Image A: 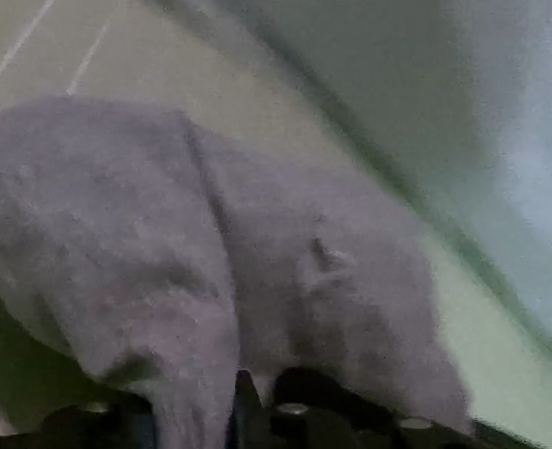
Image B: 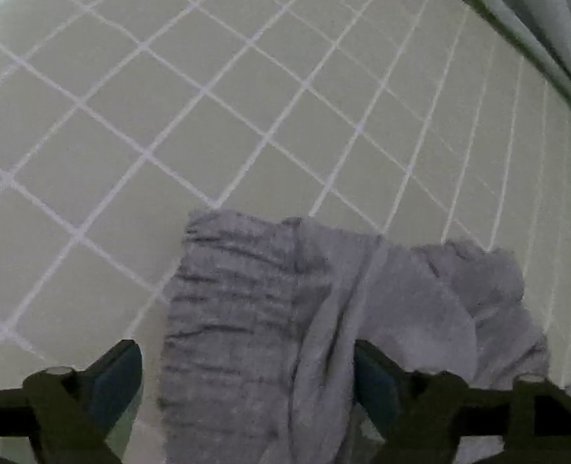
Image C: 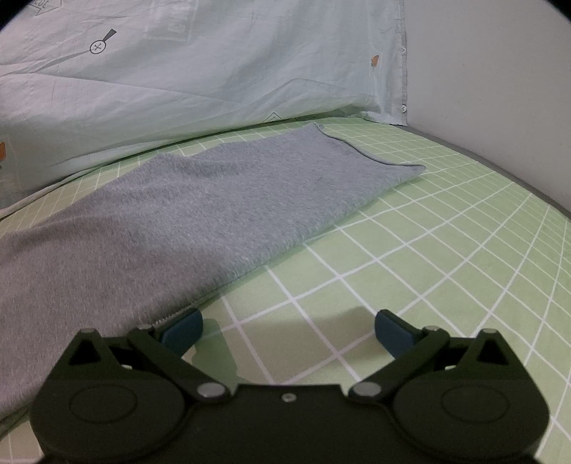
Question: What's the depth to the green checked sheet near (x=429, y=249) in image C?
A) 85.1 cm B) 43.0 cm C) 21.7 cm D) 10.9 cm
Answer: C)

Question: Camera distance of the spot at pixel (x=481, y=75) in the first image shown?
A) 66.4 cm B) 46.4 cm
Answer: B)

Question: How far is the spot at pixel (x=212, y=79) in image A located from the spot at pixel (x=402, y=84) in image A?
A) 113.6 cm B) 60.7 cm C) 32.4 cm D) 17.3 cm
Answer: D)

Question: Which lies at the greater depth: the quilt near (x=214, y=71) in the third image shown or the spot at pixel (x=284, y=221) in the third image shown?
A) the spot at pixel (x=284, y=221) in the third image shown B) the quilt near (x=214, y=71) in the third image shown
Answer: B)

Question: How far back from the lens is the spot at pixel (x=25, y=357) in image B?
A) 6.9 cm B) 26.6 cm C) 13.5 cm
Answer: C)

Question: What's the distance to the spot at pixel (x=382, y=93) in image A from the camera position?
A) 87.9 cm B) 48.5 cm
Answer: B)

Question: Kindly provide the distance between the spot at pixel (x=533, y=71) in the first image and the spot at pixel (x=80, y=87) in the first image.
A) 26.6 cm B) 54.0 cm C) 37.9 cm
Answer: C)

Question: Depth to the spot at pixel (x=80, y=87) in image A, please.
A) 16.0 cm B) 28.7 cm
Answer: B)

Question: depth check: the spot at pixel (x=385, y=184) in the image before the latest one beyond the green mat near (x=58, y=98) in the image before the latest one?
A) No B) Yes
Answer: B)

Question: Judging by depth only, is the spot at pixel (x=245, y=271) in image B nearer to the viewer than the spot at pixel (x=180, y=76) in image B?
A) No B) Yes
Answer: B)

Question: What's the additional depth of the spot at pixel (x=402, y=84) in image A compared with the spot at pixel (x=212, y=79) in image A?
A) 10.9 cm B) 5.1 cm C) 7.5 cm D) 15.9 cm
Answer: C)

